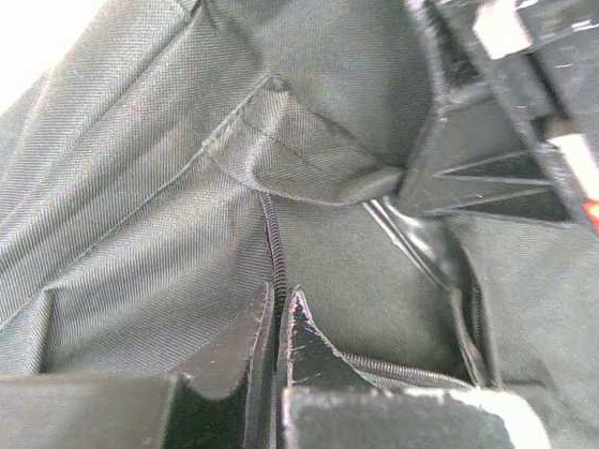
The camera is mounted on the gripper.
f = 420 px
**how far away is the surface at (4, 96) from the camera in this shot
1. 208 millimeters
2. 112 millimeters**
1

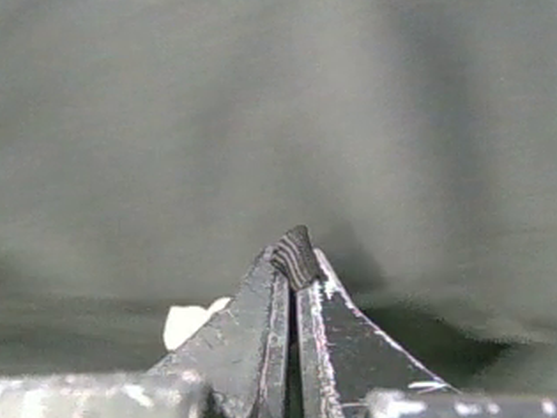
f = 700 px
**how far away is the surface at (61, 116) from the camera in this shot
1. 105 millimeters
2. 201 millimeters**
2

